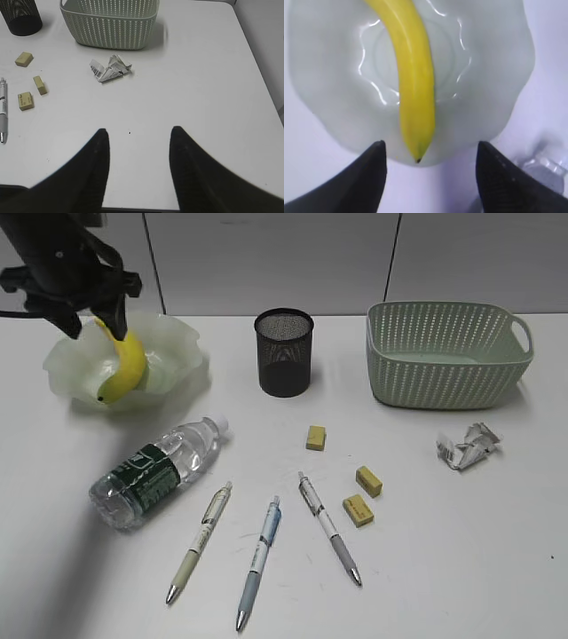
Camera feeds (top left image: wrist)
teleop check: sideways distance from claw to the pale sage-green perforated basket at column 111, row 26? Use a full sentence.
Taken left-right from the claw, the pale sage-green perforated basket at column 111, row 26 is located 2.1 inches left.
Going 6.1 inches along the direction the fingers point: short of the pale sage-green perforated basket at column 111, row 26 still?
Yes.
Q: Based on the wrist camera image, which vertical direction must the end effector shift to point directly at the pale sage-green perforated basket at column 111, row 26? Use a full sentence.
In the gripper's camera frame, the direction toward the pale sage-green perforated basket at column 111, row 26 is up.
